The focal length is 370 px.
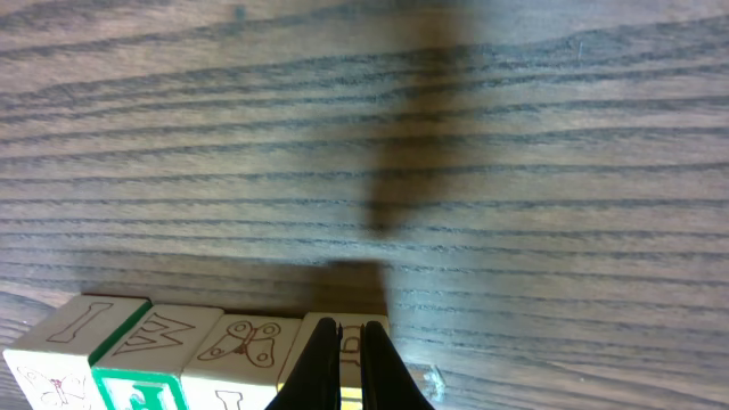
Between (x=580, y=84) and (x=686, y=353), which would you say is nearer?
(x=580, y=84)

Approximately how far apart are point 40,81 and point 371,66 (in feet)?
0.327

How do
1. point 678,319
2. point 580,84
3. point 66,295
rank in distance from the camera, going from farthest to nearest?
point 66,295 → point 678,319 → point 580,84

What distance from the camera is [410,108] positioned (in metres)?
0.098

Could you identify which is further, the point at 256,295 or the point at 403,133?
the point at 256,295

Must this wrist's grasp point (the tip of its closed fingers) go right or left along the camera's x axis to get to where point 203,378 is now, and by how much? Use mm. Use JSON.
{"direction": "left", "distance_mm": 46}

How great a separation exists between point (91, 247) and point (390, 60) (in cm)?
12.3

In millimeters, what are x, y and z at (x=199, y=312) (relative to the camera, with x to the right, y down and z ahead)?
(-58, 39, 133)

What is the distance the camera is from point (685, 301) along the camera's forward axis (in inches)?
4.26

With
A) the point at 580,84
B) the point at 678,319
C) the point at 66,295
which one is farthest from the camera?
the point at 66,295

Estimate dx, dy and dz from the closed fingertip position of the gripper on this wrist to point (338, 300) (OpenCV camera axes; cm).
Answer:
(-0.7, -0.2, 3.1)

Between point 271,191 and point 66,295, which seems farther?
point 66,295

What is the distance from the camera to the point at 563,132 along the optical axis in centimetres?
9.5

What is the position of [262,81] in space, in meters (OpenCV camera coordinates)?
(-0.027, -0.033, 0.100)

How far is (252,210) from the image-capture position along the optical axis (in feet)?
0.383

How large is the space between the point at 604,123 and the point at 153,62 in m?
0.121

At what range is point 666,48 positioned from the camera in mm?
84

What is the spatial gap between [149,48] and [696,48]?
5.34 inches

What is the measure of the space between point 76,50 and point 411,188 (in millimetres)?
103

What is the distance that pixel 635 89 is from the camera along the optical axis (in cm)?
8.8

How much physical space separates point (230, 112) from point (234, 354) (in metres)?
0.074

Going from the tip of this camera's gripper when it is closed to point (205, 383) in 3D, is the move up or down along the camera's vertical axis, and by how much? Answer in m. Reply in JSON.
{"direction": "down", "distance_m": 0.017}

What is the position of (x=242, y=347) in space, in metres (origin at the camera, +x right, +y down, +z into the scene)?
(-0.038, 0.046, 0.117)

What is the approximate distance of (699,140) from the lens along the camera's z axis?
0.091 meters

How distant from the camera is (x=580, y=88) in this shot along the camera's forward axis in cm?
9.0

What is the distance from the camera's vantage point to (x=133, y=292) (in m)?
0.138

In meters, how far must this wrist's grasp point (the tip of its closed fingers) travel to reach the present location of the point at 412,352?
0.044
